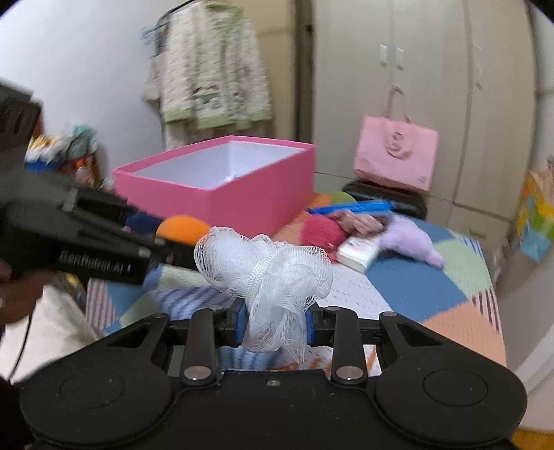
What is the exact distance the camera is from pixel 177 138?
39.80 inches

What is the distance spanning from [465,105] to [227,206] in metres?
1.09

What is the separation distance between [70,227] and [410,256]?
36.3 cm

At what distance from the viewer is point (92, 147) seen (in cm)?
107.5

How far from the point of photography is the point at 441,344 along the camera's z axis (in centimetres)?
6.1

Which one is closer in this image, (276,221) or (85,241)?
(85,241)

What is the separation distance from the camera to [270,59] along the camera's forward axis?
1127 mm

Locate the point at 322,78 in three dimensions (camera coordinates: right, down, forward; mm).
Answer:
(219, -728, 979)

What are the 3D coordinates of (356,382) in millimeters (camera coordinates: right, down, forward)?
(20, 34, 54)

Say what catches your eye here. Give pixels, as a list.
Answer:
- white mesh bath pouf (267, 270)

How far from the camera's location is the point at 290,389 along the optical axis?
5.3 centimetres

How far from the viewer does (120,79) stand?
1.10 metres

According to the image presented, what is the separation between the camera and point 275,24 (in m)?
1.01

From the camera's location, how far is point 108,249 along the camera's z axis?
0.10 meters

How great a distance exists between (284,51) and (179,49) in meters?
0.56

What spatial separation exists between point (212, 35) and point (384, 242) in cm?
112.1

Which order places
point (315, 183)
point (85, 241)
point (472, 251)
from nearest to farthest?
point (85, 241) < point (472, 251) < point (315, 183)

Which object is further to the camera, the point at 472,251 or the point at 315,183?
the point at 315,183
